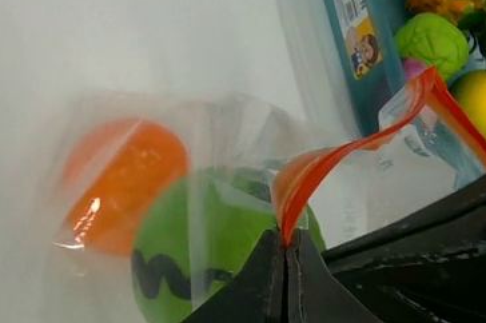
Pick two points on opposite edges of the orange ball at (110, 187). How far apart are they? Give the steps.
True span ≈ 9.2 cm
Edges: (74, 240), (155, 123)
Apparent span = √((155 − 74)² + (240 − 123)²) = 142 px
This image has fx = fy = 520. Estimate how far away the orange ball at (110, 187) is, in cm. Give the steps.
Distance = focal length × true span / apparent span = 520 × 9.2 / 142 = 33.7 cm
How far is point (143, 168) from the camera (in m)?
0.336
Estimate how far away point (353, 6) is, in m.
0.447
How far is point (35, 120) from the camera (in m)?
0.333
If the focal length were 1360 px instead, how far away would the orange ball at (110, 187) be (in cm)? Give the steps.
Distance = focal length × true span / apparent span = 1360 × 9.2 / 142 = 88.1 cm
